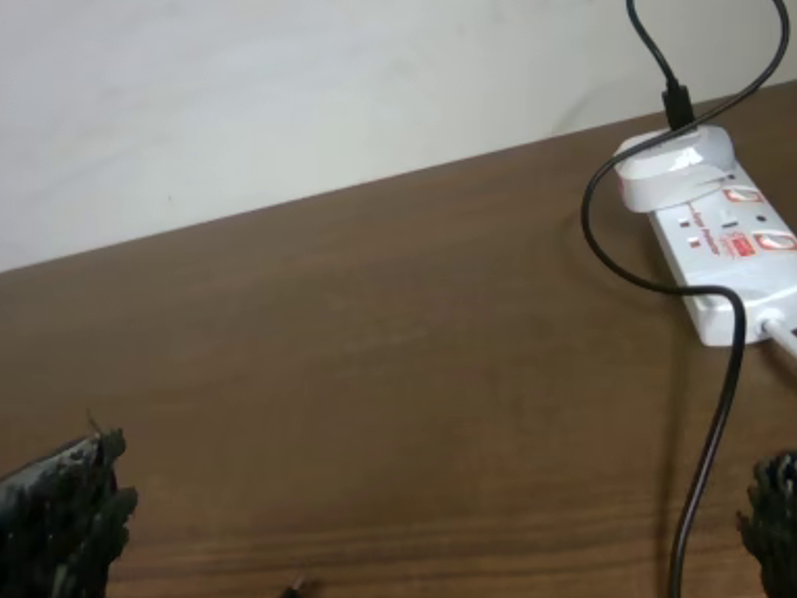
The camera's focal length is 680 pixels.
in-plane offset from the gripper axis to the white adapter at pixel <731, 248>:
0.152 meters right, 0.088 meters down
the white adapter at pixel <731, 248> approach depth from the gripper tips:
0.255 meters
